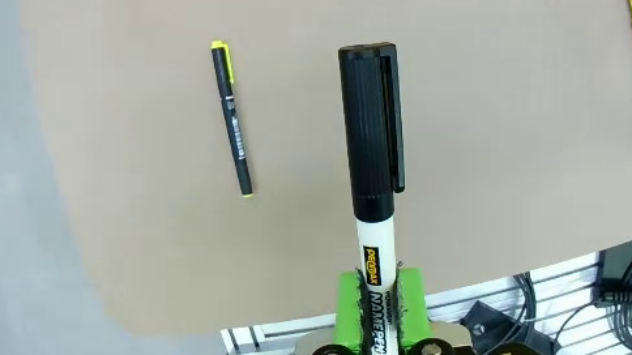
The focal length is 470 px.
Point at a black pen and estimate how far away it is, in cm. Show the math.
Position in the image: (221, 60)
Opposite edges: (218, 40), (246, 196)
Apparent span = √((246 − 218)² + (196 − 40)²) = 158 px
Actual span ≈ 13.3 cm
Depth = focal length × actual span / apparent span = 470 × 13.3 / 158 = 39.6 cm
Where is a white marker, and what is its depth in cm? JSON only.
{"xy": [367, 67], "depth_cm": 11.3}
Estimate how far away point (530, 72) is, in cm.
37.7
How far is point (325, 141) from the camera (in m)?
0.392
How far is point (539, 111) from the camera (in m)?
0.383
